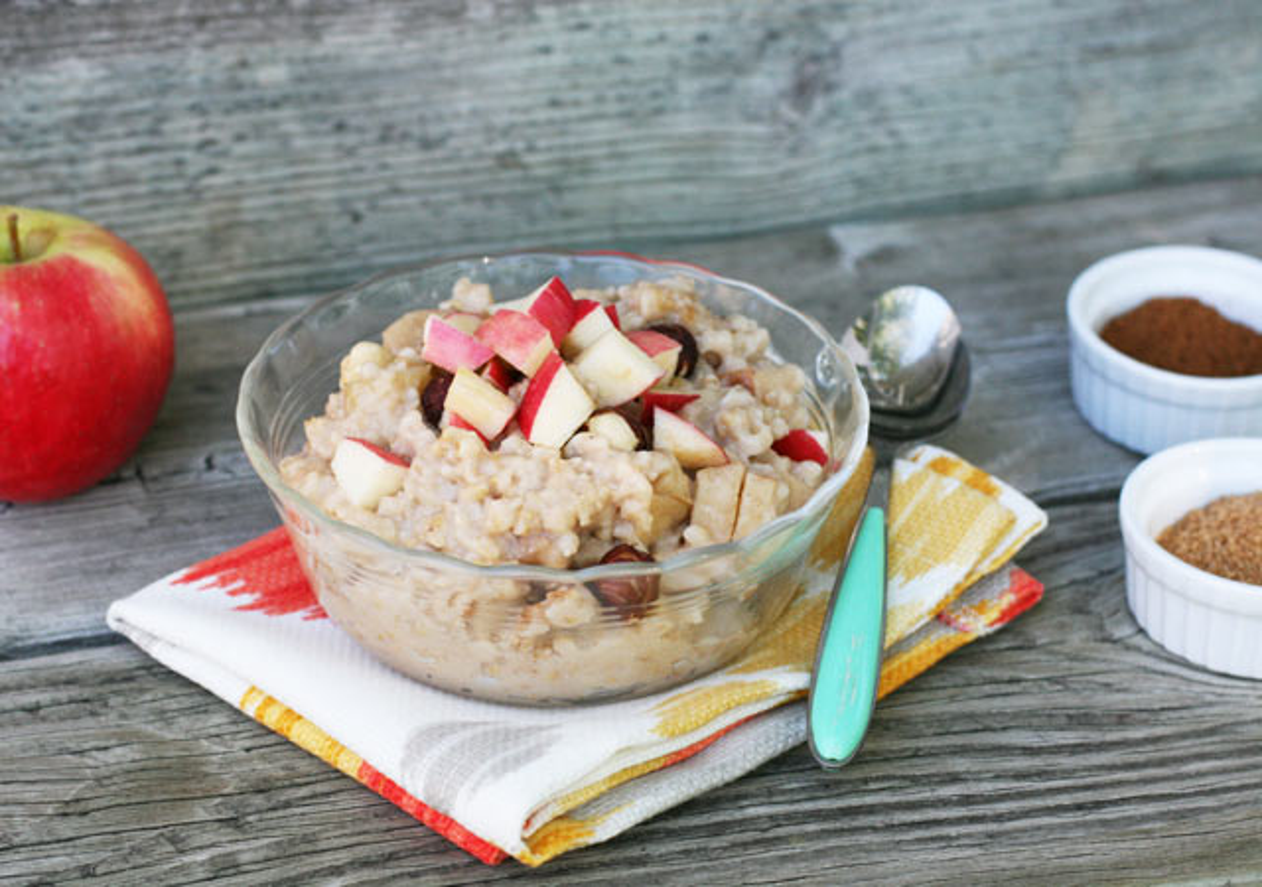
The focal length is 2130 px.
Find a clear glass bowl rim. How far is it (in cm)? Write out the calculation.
Position in the image: (539, 570)
Opposite edges: (237, 422), (864, 446)
Size in the image = √((864 - 237)² + (446 - 422)²) = 627 px
Real size ≈ 15.4 cm
Distance = focal length · real size / size in the image = 2130 · 15.4 / 627 = 52.3 cm
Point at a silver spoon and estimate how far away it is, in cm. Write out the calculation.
Position in the image: (902, 409)
Opposite edges: (831, 767), (921, 286)
Size in the image = √((921 - 831)² + (767 - 286)²) = 489 px
Real size ≈ 14.7 cm
Distance = focal length · real size / size in the image = 2130 · 14.7 / 489 = 64.0 cm
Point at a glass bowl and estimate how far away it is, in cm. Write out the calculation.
Position in the image: (503, 602)
Opposite edges: (255, 466), (841, 548)
Size in the image = √((841 - 255)² + (548 - 466)²) = 592 px
Real size ≈ 14.5 cm
Distance = focal length · real size / size in the image = 2130 · 14.5 / 592 = 52.2 cm
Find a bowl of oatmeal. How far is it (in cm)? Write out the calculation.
Position in the image: (557, 466)
Opposite edges: (249, 454), (852, 472)
Size in the image = √((852 - 249)² + (472 - 454)²) = 603 px
Real size ≈ 14.9 cm
Distance = focal length · real size / size in the image = 2130 · 14.9 / 603 = 52.6 cm
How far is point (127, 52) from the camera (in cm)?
70.0
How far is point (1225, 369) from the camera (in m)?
0.65
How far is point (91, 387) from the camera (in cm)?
61.0
